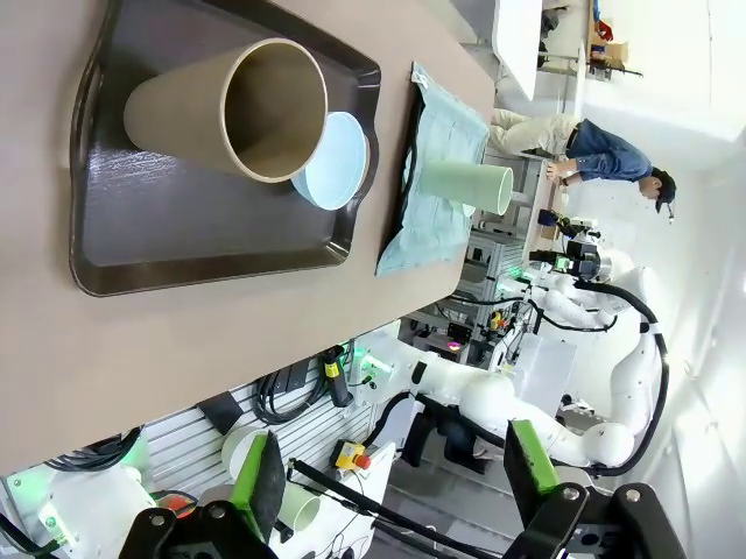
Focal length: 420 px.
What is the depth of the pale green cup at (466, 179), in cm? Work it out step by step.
Physical size ≈ 7.1 cm
Edges: (463, 203), (469, 164)
Size in the image = √((469 − 463)² + (203 − 164)²) = 39 px
Depth = focal length × physical size / size in the image = 420 × 7.1 / 39 = 76.5 cm
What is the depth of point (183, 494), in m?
0.599
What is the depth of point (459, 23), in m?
2.511
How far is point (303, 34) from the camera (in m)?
0.410
